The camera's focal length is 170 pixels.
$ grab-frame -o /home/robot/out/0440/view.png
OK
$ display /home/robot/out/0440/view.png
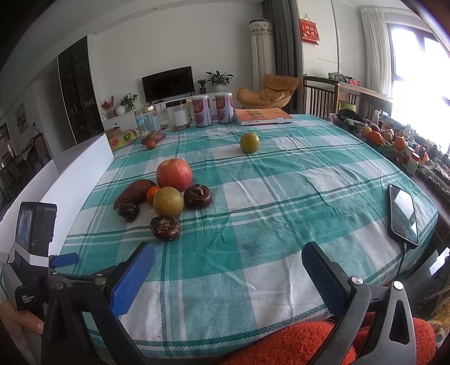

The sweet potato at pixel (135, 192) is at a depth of 28 centimetres.
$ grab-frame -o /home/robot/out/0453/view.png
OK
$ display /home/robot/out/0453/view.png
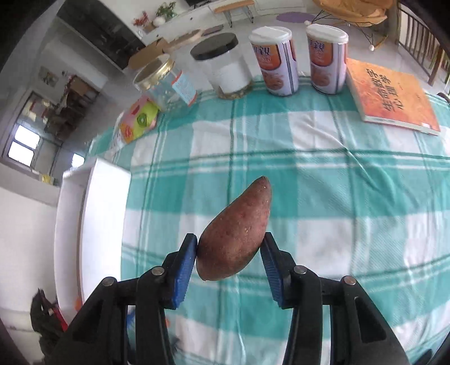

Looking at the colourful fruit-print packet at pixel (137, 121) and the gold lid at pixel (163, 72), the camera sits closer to the gold lid.
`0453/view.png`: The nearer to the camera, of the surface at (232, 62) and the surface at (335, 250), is the surface at (335, 250).
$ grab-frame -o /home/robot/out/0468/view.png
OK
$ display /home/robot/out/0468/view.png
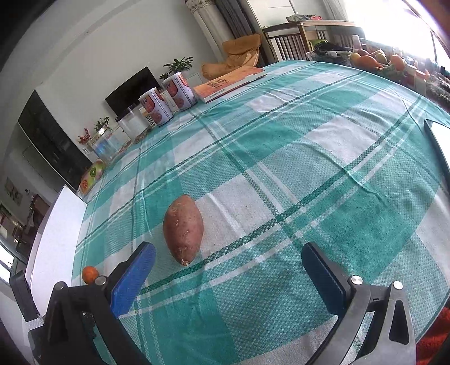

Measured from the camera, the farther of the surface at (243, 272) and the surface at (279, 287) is the surface at (243, 272).
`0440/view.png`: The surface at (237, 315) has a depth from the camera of 14 centimetres.
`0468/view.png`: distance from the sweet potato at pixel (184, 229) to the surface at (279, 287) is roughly 9 centimetres
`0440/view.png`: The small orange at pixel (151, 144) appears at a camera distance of 50 centimetres.
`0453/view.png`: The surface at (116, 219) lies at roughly 32 centimetres from the camera.
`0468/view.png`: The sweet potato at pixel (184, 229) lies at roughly 14 centimetres from the camera.
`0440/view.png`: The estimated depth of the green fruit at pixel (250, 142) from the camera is 39 centimetres.
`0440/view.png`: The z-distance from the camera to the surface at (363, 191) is 27 centimetres.
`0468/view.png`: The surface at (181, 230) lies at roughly 14 centimetres from the camera.
